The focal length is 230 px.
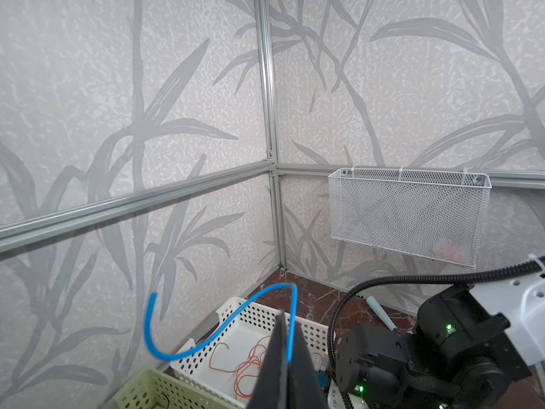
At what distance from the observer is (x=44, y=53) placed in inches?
15.27

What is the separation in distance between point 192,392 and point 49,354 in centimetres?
25.8

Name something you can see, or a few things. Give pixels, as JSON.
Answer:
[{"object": "blue cable", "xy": [203, 345]}]

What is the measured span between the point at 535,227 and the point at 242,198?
75.2 centimetres

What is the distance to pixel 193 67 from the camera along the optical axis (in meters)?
0.582

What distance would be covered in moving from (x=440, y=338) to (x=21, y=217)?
1.969 feet

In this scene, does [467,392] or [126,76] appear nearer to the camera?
[467,392]

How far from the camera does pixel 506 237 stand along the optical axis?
19.85 inches

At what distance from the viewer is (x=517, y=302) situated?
0.639 ft

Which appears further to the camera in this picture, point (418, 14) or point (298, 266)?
point (298, 266)

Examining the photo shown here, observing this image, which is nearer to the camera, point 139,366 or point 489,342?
point 489,342

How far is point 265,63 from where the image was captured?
0.746 meters

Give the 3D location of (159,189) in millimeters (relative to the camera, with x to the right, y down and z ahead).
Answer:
(-244, -31, 519)

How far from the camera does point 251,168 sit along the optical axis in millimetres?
746

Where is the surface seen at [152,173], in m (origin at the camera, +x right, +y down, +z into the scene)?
(-0.269, -0.066, 0.540)

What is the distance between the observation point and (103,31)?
1.441ft

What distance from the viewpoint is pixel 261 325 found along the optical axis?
0.610 m

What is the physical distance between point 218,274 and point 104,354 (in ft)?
0.991
